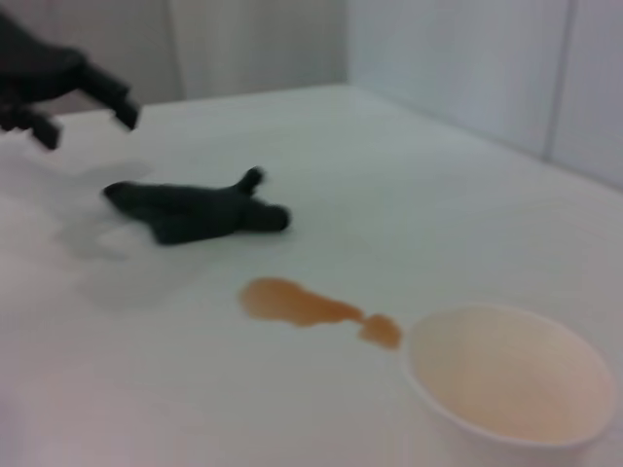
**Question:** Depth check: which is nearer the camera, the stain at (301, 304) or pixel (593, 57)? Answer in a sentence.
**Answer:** The stain at (301, 304) is the nearer one.

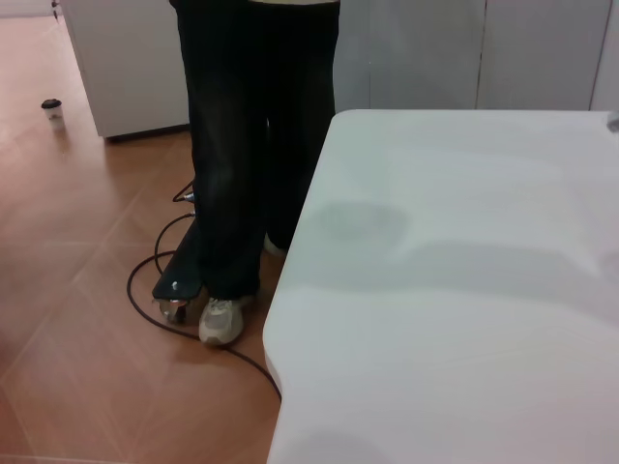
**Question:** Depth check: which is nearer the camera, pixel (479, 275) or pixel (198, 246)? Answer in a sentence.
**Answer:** Pixel (479, 275) is the nearer one.

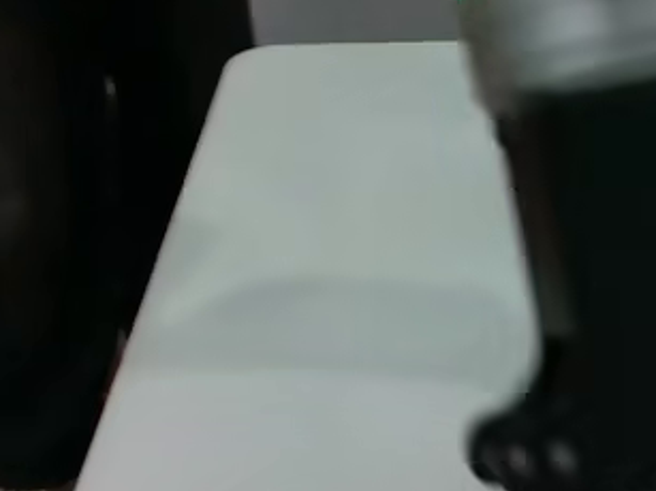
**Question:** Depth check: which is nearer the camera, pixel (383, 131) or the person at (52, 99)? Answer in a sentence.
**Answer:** Pixel (383, 131) is the nearer one.

